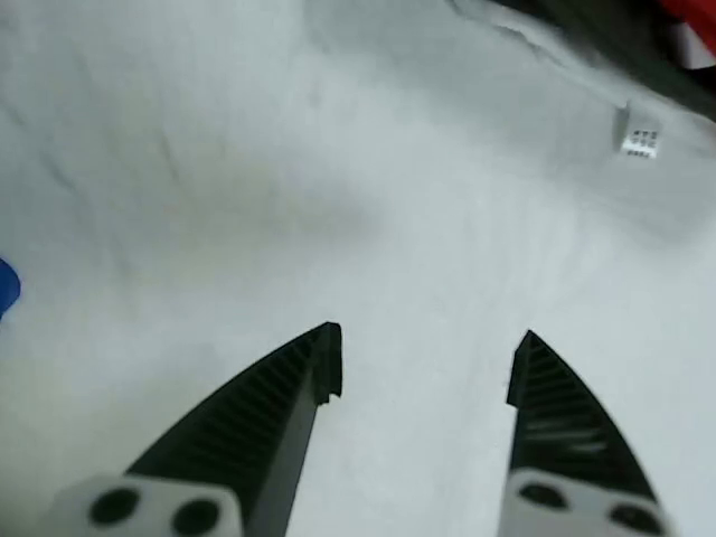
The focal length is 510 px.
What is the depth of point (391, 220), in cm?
17.9
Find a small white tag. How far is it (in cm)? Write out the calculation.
Location: (642, 134)
Endpoints: (638, 157), (645, 113)
Apparent size = √((645 - 638)² + (157 - 113)²) = 45 px
True size ≈ 1.5 cm
Distance from the camera = focal length × true size / apparent size = 510 × 1.5 / 45 = 17.0 cm
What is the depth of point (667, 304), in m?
0.192
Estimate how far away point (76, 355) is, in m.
0.171
